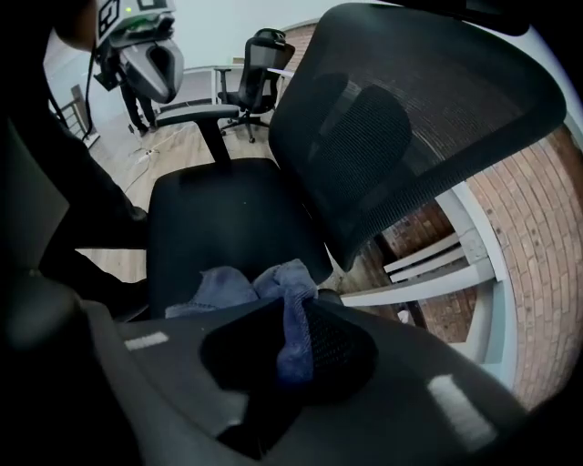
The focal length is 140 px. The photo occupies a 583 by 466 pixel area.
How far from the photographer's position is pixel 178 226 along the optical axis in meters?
0.29

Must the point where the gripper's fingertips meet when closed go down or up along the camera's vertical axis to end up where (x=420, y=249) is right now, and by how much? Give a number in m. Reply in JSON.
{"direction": "down", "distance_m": 0.059}

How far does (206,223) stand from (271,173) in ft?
0.88

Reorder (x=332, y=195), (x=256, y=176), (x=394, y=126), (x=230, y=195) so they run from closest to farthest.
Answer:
1. (x=394, y=126)
2. (x=332, y=195)
3. (x=230, y=195)
4. (x=256, y=176)

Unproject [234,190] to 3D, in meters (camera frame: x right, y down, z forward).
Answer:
(-0.176, -0.122, 0.377)

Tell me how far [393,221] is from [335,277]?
0.73 meters

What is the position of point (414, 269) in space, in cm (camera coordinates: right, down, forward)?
(74.7, 23.7, 68.7)

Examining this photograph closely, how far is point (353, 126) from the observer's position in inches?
7.28

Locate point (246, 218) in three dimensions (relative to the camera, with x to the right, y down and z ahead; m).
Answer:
(-0.124, -0.034, 0.342)

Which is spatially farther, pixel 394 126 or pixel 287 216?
pixel 287 216

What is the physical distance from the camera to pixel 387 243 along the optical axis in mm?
922

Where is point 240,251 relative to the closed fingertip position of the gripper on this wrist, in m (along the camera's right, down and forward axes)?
(-0.117, -0.009, 0.192)

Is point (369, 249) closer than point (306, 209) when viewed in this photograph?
No

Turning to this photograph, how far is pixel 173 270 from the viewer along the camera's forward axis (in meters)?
0.24

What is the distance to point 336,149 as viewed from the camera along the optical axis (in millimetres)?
223

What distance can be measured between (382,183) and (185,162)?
1.49m

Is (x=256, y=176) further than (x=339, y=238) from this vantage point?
Yes

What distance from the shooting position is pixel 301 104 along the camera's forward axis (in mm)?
261

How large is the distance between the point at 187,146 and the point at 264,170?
139.4 centimetres

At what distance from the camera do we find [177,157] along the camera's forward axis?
98.8 centimetres

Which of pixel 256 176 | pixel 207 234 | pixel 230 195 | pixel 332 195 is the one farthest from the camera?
pixel 256 176

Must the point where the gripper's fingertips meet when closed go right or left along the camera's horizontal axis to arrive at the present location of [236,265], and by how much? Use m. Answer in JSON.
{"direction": "left", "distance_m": 0.119}

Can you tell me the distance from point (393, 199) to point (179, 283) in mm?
415

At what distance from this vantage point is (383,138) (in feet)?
0.51

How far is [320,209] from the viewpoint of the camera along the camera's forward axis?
0.30 meters

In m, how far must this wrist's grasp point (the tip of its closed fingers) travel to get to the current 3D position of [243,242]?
0.23

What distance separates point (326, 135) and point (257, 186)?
0.826 ft
